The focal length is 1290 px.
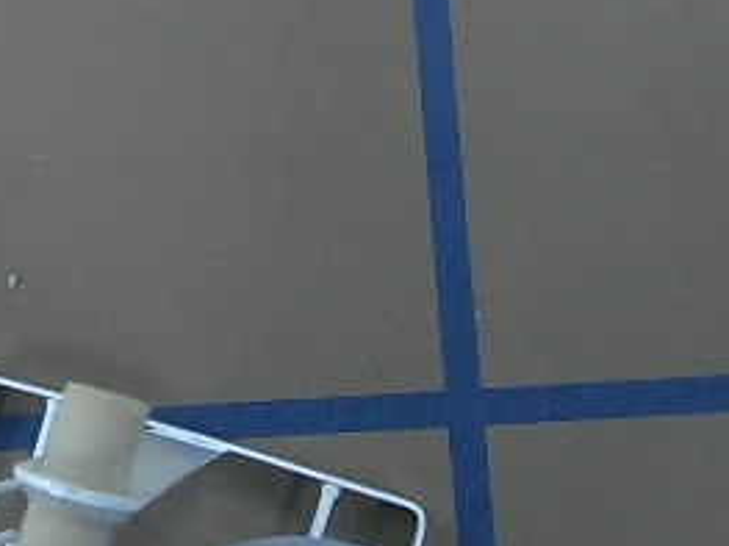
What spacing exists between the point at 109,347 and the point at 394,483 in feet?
0.291

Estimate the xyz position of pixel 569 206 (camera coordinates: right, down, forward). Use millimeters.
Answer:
(57, -19, 371)

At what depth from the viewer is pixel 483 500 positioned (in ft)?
1.193

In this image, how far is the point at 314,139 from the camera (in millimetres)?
372

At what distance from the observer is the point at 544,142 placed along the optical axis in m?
0.372

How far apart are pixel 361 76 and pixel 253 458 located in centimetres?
11.3

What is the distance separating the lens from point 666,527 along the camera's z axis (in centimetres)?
36.4

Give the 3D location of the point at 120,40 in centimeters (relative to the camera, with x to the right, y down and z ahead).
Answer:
(-7.2, -6.9, 37.3)

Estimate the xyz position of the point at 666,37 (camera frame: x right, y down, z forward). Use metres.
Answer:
(0.085, -0.067, 0.375)

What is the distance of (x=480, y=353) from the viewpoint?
0.367m

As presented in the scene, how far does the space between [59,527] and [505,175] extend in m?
0.214

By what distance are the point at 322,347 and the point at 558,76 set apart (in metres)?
0.103

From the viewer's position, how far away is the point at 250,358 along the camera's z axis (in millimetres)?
366

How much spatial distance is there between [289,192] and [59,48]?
8.2 centimetres

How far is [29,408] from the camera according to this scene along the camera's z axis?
363mm

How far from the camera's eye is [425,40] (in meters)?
0.374

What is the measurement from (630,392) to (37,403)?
165mm

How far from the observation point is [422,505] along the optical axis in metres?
0.363
